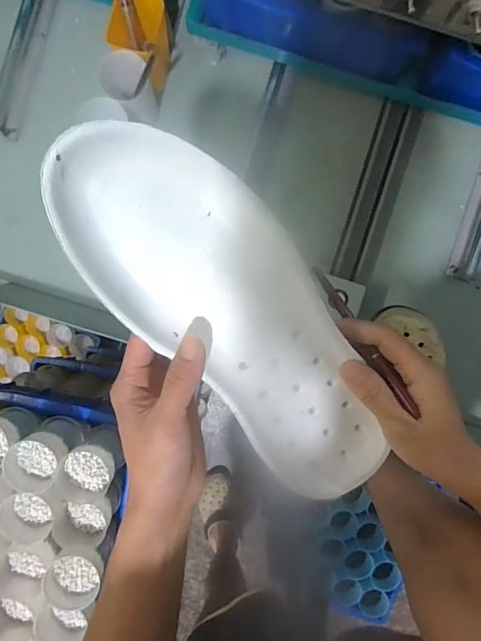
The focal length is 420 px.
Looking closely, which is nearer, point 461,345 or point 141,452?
point 141,452

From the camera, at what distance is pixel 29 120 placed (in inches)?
25.18

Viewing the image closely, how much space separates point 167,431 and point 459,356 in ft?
1.787

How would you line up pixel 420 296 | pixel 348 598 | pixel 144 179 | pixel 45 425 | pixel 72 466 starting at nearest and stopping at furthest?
pixel 144 179 → pixel 72 466 → pixel 45 425 → pixel 420 296 → pixel 348 598

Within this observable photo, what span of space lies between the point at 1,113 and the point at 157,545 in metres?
0.655

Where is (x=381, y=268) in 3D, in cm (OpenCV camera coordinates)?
(21.5, -7.9, 63.7)

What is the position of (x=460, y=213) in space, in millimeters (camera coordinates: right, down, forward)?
(334, -162, 633)

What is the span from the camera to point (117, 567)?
28.5 cm

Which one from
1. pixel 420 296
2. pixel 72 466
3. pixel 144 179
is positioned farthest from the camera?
pixel 420 296

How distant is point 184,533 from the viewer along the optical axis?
0.978 feet

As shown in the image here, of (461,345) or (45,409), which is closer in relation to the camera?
(45,409)

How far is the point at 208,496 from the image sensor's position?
118.2 cm

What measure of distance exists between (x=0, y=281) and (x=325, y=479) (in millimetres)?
559

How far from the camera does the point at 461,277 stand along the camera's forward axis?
0.626 meters

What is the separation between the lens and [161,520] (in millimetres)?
277

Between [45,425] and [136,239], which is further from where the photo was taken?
[45,425]

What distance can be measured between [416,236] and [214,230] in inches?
18.61

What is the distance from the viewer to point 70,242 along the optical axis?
0.770ft

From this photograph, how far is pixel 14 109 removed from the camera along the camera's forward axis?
0.634 meters

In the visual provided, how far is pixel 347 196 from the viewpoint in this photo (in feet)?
2.092

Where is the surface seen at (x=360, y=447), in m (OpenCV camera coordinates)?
(0.097, 0.103, 0.340)

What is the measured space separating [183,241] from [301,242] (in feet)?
1.348

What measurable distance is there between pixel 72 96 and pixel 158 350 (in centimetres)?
57.8
